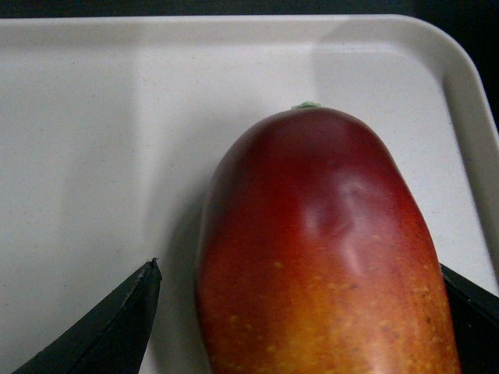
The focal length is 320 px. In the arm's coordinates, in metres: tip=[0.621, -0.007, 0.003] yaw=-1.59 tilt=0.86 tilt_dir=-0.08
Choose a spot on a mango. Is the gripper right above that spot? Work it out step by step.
Mango: at (320, 249)
Spot straight below the gripper: (283, 264)
Gap right in the image ≈ 0.002 m
Gap up in the image ≈ -0.002 m
Image right, in the arm's axes = (cos(yaw), sin(yaw)) = (cos(-1.59), sin(-1.59)) = (-0.019, -1.000)
Image up, in the arm's axes = (-sin(yaw), cos(yaw)) = (1.000, -0.019)
Move = gap right · image right + gap up · image up = 0.002 · (-0.019, -1.000) + (-0.002) · (1.000, -0.019) = (-0.002, -0.002) m
Target = tip + move = (0.621, -0.007) + (-0.002, -0.002) = (0.619, -0.009) m
Length of the move = √((-0.002)² + (-0.002)²) = 0.003 m
Lined up (within 0.02 m)? 0.003 < 0.02, so yes
